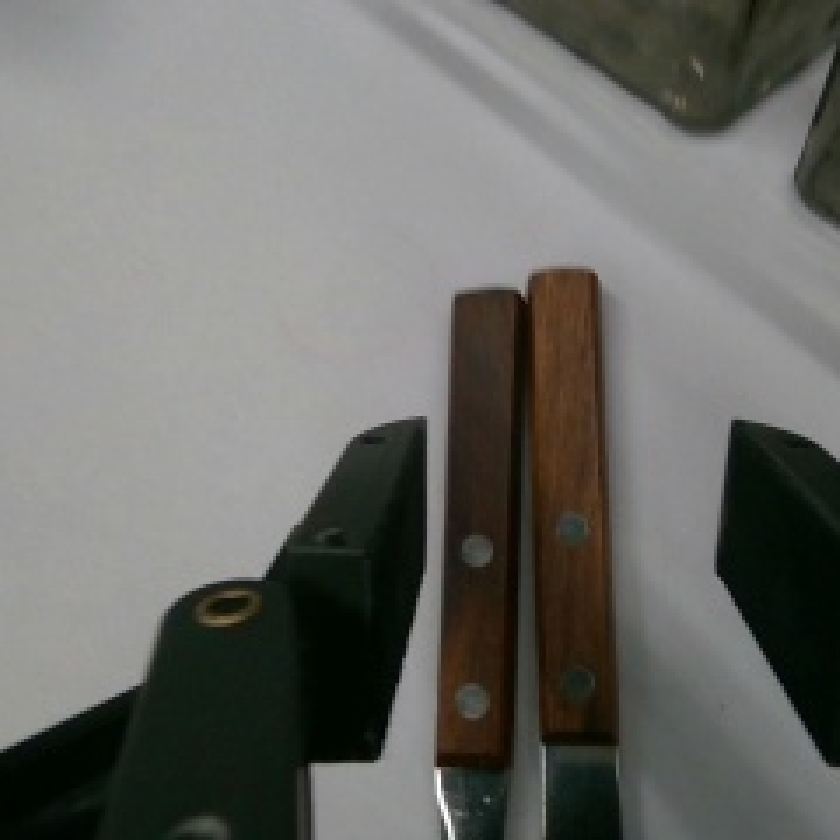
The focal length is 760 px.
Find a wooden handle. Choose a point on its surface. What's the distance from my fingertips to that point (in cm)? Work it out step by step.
Where the fingertips would meet: pixel (559, 464), depth ≈ 11.2 cm
Wooden handle: pixel (481, 519), depth ≈ 14.3 cm
Ahead = object depth − fingertip depth = 14.3 − 11.2 = 3.1 cm
Right of the fingertips ≈ -1.2 cm
Down from the fingertips ≈ 1.2 cm
Distance = √(ahead² + right² + down²) = √(3.1² + (-1.2)² + 1.2²) = 3.5 cm
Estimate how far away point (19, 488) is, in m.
0.168
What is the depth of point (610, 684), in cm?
12.8
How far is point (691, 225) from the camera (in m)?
0.181
